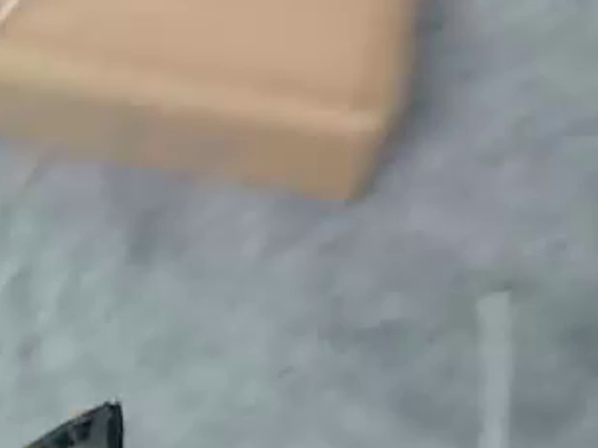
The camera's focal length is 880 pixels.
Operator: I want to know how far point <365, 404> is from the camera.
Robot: 243 millimeters
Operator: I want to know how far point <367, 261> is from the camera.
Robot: 256 millimeters
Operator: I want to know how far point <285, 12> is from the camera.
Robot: 283 millimeters
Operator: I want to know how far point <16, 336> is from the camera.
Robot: 245 millimeters
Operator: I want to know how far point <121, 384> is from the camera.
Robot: 242 millimeters
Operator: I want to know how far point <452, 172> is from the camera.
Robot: 266 millimeters
